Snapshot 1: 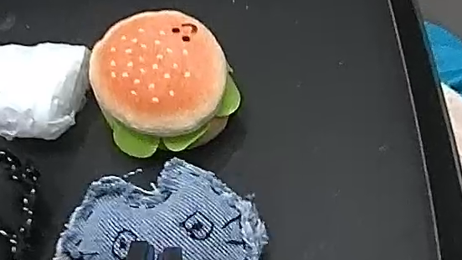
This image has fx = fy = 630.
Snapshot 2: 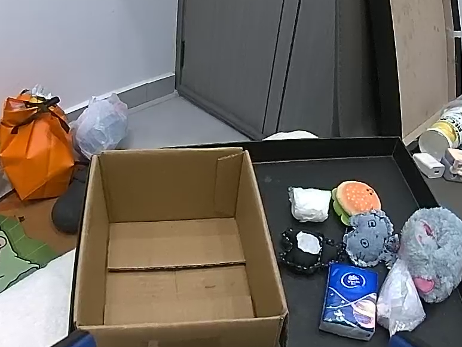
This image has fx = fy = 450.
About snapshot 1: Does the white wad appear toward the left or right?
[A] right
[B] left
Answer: [B]
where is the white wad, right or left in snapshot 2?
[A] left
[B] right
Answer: [B]
